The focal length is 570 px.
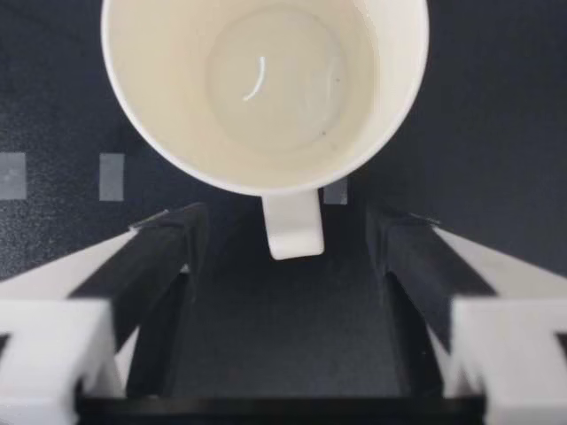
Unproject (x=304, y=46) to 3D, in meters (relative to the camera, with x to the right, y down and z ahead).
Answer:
(0.009, -0.068, 0.219)

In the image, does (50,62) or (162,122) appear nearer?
(162,122)

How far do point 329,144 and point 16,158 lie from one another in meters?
0.12

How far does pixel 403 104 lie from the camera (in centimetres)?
14.0

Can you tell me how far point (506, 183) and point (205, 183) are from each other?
0.394 feet

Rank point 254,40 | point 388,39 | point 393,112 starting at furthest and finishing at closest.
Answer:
point 254,40
point 388,39
point 393,112

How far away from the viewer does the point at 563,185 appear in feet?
0.74

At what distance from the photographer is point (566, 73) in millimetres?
220

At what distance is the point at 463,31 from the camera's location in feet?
0.72

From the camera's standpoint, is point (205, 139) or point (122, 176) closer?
point (205, 139)

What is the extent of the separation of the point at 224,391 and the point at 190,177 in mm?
90

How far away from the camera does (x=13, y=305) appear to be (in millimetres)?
69

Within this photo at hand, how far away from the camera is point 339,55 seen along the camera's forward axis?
0.718 ft

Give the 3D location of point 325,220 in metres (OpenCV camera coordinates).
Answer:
(0.018, 0.000, 0.227)

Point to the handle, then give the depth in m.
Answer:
(292, 226), 0.151 m

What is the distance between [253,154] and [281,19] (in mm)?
55

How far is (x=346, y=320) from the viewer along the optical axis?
0.758ft

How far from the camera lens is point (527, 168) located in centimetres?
22.4
